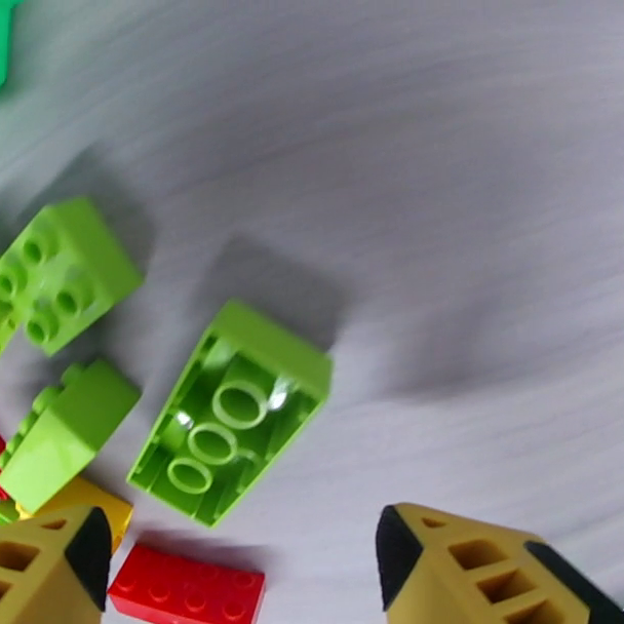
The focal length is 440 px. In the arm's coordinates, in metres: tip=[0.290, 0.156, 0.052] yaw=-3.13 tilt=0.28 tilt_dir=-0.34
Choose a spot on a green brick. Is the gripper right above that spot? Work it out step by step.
Green brick: pixel (233, 410)
Where the gripper would land: (275, 481)
Error right in the picture ≈ -0.012 m
Error up in the picture ≈ 0.019 m
Picture right, in the arm's axes = (cos(yaw), sin(yaw)) = (cos(-3.13), sin(-3.13)) = (-1.000, -0.012)
Picture up, in the arm's axes = (-sin(yaw), cos(yaw)) = (0.012, -1.000)
Move = error right · picture right + error up · picture up = -0.012 · (-1.000, -0.012) + 0.019 · (0.012, -1.000) = (0.012, -0.019) m
Target = tip + move = (0.290, 0.156) + (0.012, -0.019) = (0.302, 0.137) m
Distance to move = √(0.012² + (-0.019)²) = 0.022 m
Lined up (within 0.02 m)? 0.022 ≥ 0.02, so no
